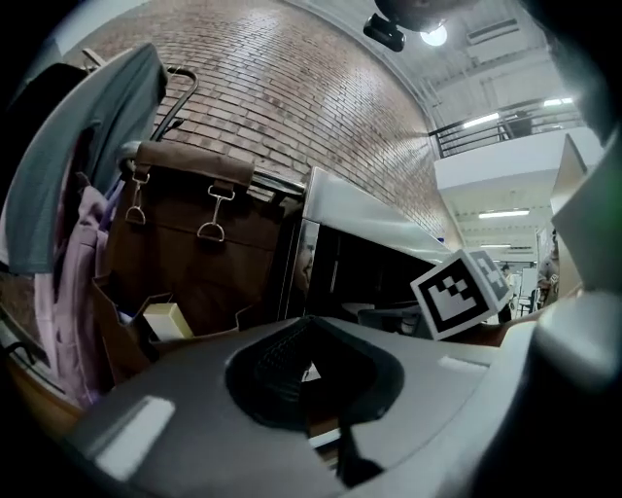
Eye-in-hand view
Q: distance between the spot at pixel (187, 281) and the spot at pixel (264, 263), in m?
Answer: Estimated: 0.101m.
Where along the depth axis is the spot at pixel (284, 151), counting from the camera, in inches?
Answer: Approximately 25.5in.
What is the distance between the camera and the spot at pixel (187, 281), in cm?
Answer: Looks like 14.3cm.
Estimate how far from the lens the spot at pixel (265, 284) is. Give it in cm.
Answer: I'd estimate 19.3cm.
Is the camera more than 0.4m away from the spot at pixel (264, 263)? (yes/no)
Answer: no
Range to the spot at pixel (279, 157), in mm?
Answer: I'd say 637mm.
